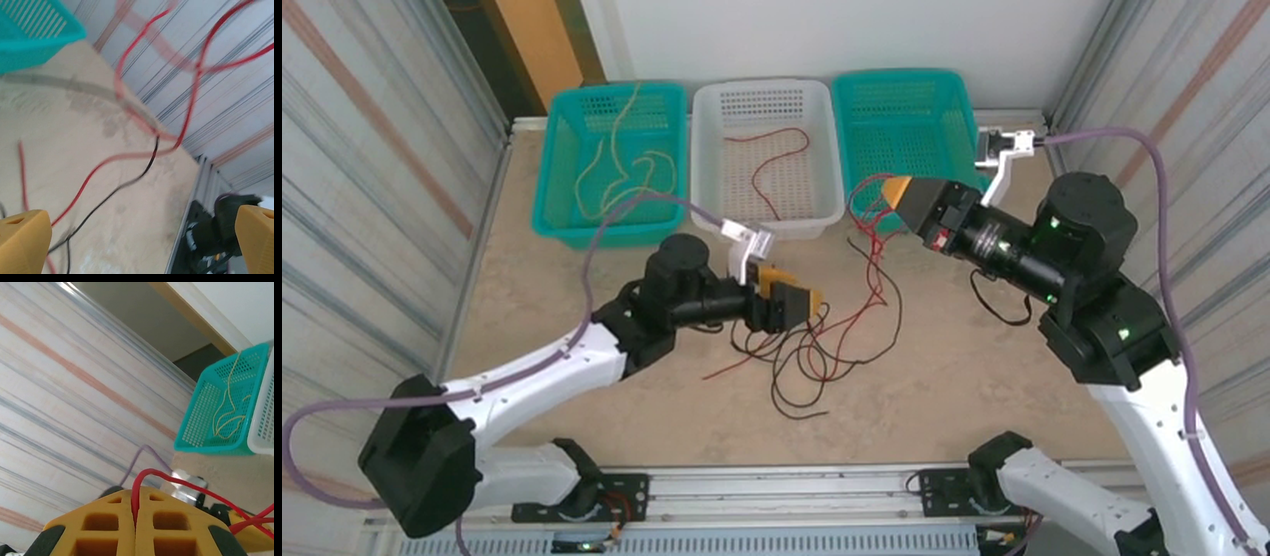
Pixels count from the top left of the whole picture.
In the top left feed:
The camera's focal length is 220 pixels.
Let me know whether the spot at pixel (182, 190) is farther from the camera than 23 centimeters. yep
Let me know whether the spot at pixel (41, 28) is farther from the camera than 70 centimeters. nope
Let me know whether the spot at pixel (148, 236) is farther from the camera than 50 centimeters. nope
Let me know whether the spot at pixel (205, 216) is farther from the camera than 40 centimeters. yep
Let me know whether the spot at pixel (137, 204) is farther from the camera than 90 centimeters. nope
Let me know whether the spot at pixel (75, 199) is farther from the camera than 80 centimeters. nope
